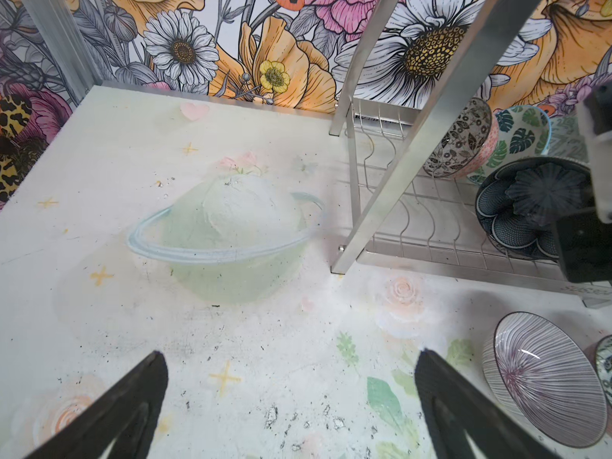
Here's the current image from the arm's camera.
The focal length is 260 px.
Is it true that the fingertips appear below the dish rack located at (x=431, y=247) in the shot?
Yep.

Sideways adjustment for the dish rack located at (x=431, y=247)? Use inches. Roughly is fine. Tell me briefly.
8 inches right, roughly.

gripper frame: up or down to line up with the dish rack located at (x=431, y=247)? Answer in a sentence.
In the end effector's frame, the vertical direction toward the dish rack located at (x=431, y=247) is down.

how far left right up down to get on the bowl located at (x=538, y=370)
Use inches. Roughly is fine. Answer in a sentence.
Move the gripper 11 inches right and 8 inches down.

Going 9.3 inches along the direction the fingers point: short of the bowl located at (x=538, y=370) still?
nope

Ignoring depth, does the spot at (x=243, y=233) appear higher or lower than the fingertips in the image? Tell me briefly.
The spot at (x=243, y=233) is higher in the image.

